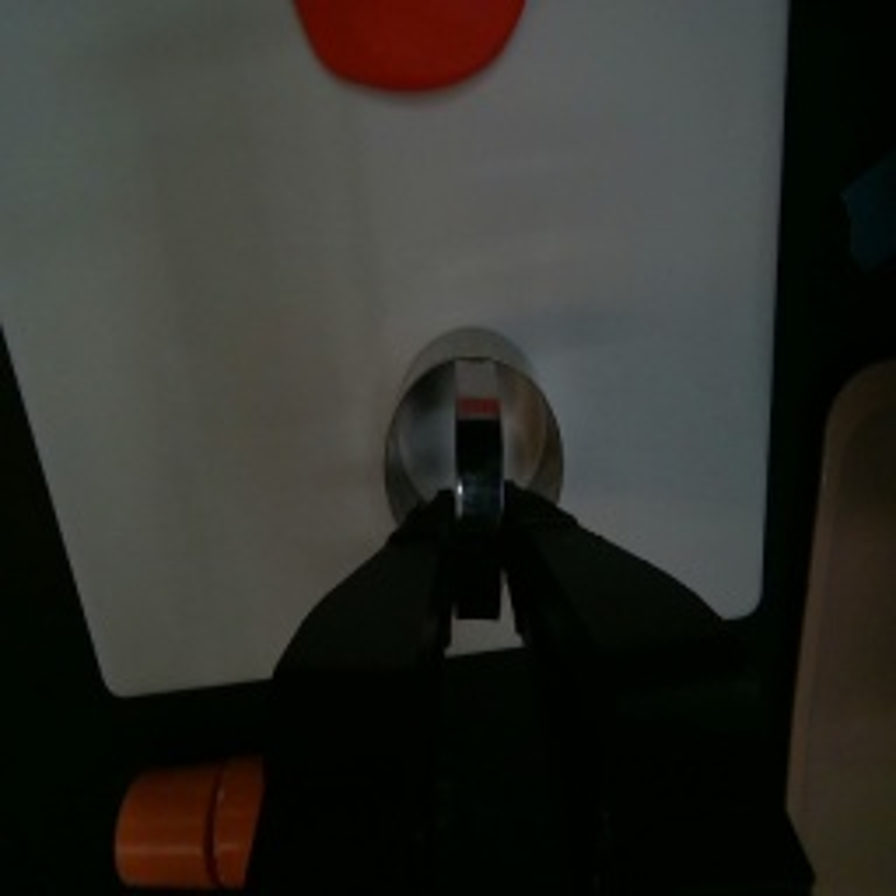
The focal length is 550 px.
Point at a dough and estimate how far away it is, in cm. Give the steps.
Location: (407, 36)
Opposite edges: (313, 47), (502, 47)
Size in pixels = 502 - 313 = 189 px
Real size ~ 6.3 cm
Depth = focal length * real size / size in pixels = 550 * 6.3 / 189 = 18.3 cm
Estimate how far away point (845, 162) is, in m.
0.191
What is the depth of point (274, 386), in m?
0.211
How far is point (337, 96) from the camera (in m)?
0.188
